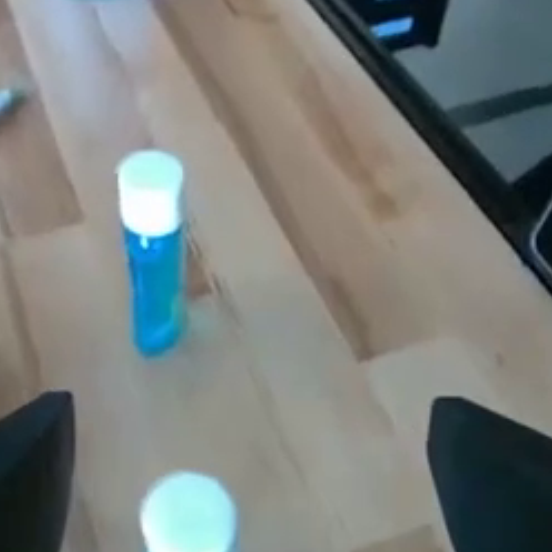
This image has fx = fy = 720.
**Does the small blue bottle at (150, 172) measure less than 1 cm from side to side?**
no

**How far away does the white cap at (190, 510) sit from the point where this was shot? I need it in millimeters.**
The depth of the white cap at (190, 510) is 176 mm.

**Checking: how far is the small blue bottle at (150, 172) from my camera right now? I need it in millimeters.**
Relative to the camera, the small blue bottle at (150, 172) sits at a depth of 248 mm.

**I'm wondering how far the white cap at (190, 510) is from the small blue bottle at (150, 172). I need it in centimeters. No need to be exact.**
The direct distance between the small blue bottle at (150, 172) and the white cap at (190, 510) works out to 12 cm.

